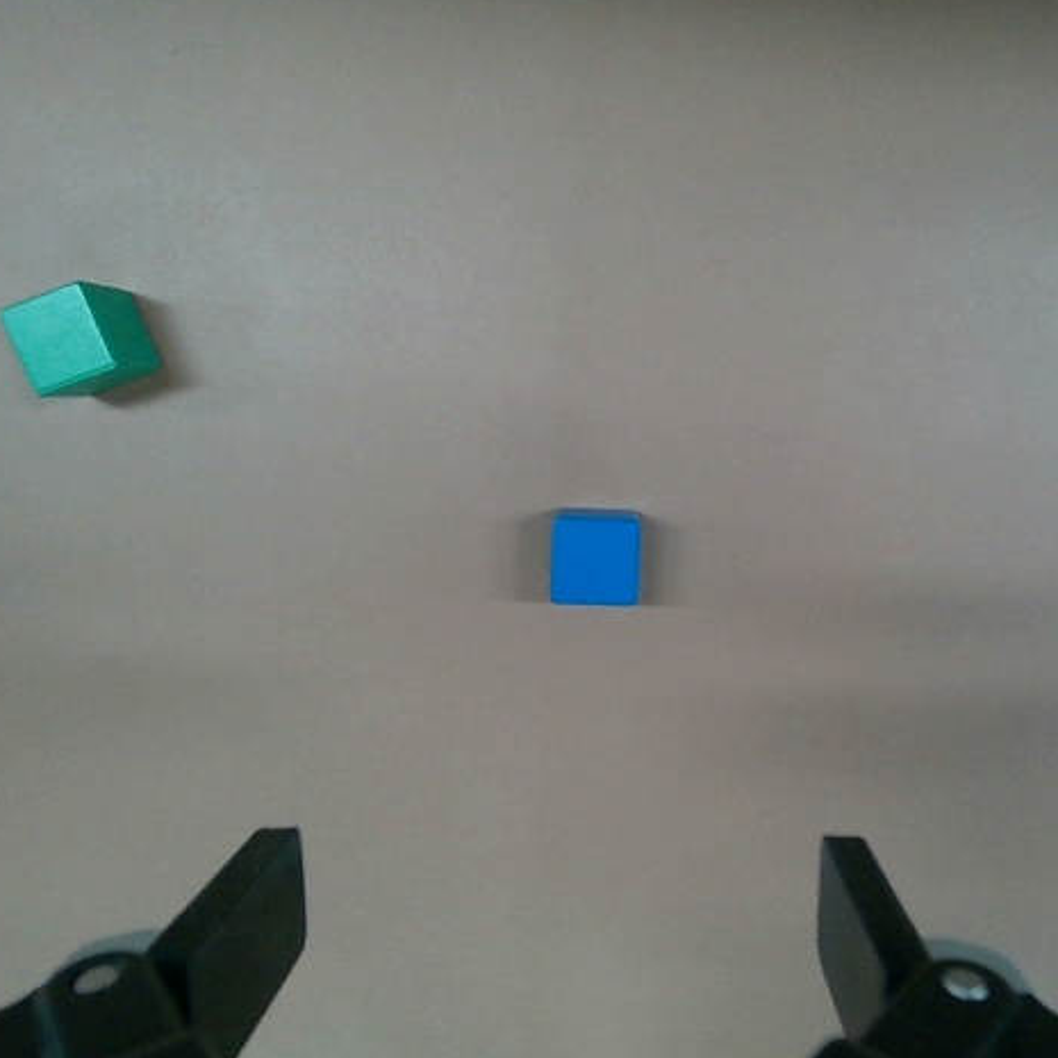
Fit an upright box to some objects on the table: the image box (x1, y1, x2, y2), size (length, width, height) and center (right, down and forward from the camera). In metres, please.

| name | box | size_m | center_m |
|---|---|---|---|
| green cube | [2, 282, 162, 396] | [0.057, 0.057, 0.048] | [-0.244, -0.104, 0.527] |

